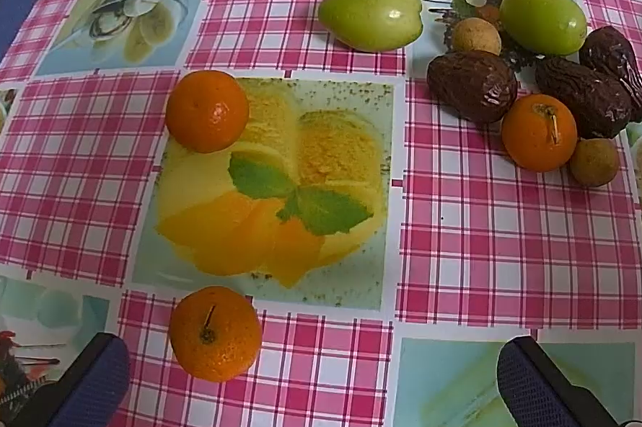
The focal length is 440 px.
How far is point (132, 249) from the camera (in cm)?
19.8
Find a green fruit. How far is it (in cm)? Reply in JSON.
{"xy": [368, 16], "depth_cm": 20.1}
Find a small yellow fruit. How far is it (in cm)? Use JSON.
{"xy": [592, 165], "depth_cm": 17.3}
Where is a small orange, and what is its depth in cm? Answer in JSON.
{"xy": [208, 111], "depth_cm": 18.9}
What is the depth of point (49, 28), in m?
0.273
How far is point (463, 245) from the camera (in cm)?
18.3
